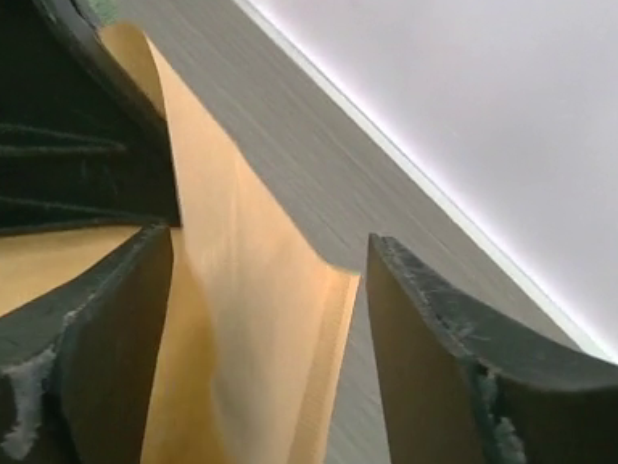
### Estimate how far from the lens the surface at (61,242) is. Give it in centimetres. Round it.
About 17 centimetres.

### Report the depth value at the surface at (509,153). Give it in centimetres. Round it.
It's about 68 centimetres away.

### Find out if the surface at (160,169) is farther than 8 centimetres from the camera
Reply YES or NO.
YES

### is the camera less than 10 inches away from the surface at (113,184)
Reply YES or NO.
YES

